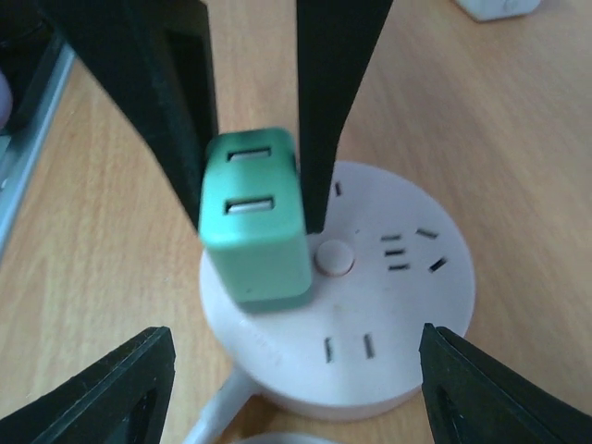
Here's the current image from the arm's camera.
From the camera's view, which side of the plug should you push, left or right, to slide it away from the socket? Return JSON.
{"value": "right"}
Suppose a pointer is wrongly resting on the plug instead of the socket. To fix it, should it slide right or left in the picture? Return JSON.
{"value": "right"}
